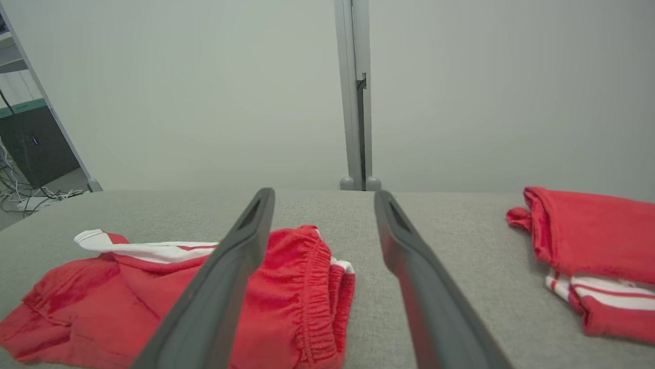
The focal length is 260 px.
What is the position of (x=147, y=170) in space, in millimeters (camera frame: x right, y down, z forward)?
(-616, -49, 860)

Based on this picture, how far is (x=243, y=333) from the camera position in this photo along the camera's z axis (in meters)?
0.148

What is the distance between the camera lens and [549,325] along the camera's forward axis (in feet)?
0.590

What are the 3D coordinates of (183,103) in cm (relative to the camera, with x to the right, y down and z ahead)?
(-40.1, -22.5, 70.1)

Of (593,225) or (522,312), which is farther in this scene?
(593,225)

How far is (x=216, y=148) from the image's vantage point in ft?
2.453

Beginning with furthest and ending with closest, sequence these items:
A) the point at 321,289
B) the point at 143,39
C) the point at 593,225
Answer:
the point at 143,39 > the point at 593,225 > the point at 321,289

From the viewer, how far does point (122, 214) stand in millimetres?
407

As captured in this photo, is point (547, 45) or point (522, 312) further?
point (547, 45)

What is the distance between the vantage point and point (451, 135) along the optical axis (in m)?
0.578

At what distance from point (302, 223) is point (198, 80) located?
0.552 meters

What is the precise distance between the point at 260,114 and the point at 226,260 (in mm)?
642

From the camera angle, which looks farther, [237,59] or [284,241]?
[237,59]

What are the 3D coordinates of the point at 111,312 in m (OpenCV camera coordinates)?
(-0.168, 0.099, 0.192)

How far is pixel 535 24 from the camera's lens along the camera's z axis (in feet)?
1.463

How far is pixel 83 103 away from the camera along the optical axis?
2.566ft

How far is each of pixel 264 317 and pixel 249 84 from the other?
1.967 feet

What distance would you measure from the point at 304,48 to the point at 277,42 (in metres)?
0.065

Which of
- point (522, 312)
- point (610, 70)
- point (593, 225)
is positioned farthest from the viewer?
point (610, 70)

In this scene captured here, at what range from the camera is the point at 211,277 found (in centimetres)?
6.6

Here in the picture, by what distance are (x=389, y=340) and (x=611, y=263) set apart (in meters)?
0.187

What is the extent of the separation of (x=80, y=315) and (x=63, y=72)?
947 millimetres

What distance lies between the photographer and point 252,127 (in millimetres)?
686
